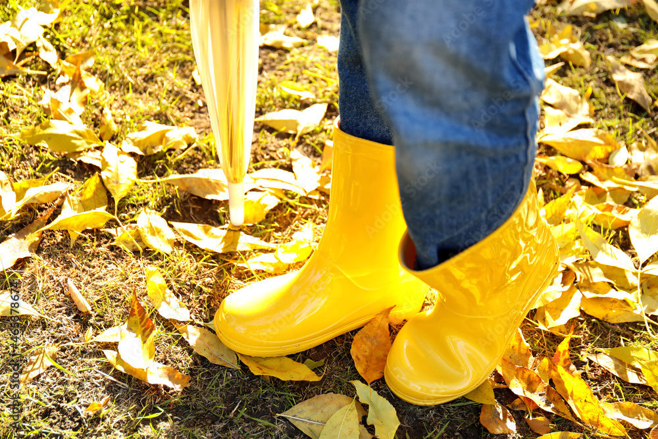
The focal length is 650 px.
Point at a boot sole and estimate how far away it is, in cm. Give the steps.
Location: (310, 342)
Opposite edges: (227, 346), (416, 312)
Apparent size = sqrt((416 - 227)^2 + (346 - 312)^2) = 192 px
True size: about 21.4 cm
Depth = focal length * true size / apparent size = 650 * 21.4 / 192 = 72.4 cm
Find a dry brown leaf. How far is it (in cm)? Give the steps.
Location: (218, 238)
Opposite edges: (174, 228), (275, 247)
Apparent size = sqrt((275 - 174)^2 + (247 - 228)^2) = 103 px
True size: about 13.2 cm
Depth = focal length * true size / apparent size = 650 * 13.2 / 103 = 83.3 cm
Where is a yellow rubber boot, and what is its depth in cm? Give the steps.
Location: (333, 266)
Opposite edges: (264, 355), (394, 154)
Apparent size = sqrt((394 - 264)^2 + (355 - 154)^2) = 239 px
True size: about 26.5 cm
Depth = focal length * true size / apparent size = 650 * 26.5 / 239 = 72.1 cm
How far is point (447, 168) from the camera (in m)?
0.499
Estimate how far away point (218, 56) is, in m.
0.656
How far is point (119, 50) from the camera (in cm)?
103.9
